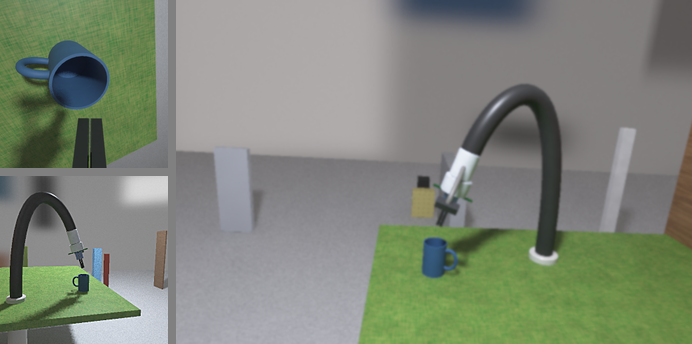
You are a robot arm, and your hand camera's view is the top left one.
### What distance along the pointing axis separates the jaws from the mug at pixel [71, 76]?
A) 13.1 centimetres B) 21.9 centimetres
A

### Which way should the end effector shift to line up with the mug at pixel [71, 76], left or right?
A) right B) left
B

